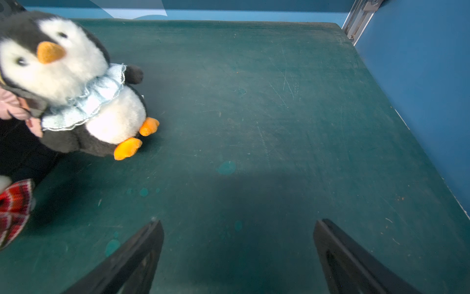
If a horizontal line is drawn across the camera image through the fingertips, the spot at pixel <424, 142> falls above it.
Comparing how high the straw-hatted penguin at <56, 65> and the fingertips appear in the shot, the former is higher.
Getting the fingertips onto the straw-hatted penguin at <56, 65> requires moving 5 in to the left, 3 in up and 3 in forward.
